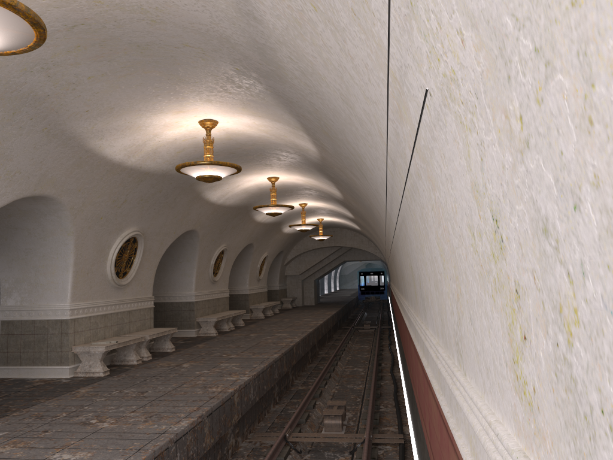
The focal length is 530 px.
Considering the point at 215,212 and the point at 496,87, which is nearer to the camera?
the point at 496,87

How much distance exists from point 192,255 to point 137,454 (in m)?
10.2

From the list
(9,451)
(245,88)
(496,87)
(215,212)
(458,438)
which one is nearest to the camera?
(496,87)

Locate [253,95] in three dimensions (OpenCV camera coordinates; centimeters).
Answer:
(-65, -165, 653)

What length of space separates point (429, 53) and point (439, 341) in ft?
5.71

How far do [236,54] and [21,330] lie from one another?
6.72m

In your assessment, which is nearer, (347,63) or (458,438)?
(458,438)

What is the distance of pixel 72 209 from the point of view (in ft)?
27.8

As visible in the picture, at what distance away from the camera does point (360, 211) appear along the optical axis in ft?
44.4

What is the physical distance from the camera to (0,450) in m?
5.08

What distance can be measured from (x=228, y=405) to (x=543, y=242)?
7.12 m

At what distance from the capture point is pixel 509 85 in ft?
2.31

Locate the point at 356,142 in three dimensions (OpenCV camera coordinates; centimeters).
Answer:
(44, -77, 466)

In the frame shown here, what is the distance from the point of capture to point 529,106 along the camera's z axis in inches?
25.2

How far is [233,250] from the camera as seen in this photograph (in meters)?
17.9

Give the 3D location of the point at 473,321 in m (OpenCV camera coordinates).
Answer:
(0.44, 0.24, 1.41)

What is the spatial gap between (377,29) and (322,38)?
1262mm

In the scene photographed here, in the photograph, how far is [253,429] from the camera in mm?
9119

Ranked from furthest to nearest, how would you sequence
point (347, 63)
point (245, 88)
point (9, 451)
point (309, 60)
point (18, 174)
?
1. point (18, 174)
2. point (245, 88)
3. point (9, 451)
4. point (309, 60)
5. point (347, 63)

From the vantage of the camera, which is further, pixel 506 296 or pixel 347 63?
pixel 347 63

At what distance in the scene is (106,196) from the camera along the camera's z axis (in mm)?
9081

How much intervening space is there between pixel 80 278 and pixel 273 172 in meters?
4.93

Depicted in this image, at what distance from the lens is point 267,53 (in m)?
4.54
